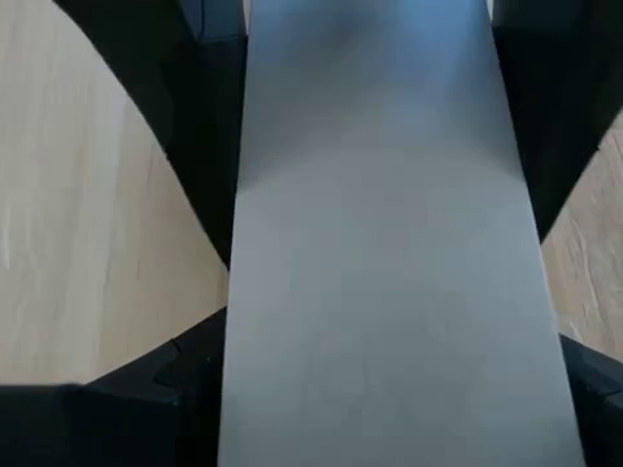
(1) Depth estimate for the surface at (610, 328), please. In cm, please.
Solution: about 11.8 cm
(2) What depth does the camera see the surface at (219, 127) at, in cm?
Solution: about 8.2 cm
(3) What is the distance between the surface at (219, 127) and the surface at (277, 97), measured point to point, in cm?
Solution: about 1.3 cm
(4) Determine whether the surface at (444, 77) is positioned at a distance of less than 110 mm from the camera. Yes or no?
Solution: yes
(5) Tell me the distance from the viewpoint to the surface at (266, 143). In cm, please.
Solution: about 8.1 cm
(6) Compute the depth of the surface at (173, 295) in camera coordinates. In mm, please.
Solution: about 126 mm
